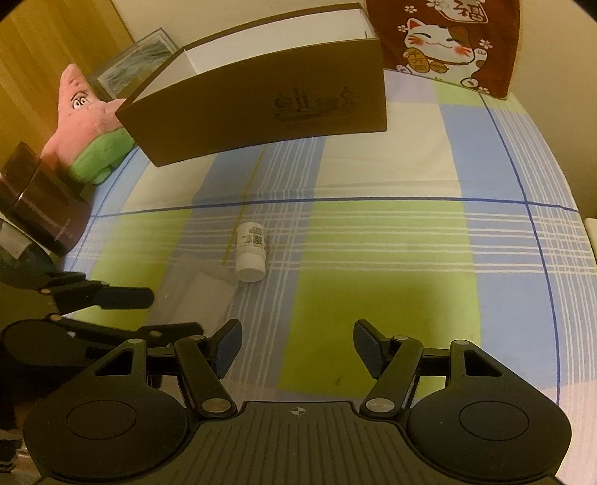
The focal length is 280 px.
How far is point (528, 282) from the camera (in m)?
0.17
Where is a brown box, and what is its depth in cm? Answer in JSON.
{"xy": [260, 88], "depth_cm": 26.0}
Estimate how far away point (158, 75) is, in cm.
35.3
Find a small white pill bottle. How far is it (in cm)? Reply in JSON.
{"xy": [249, 233], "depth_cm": 23.9}
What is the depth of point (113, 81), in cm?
42.5
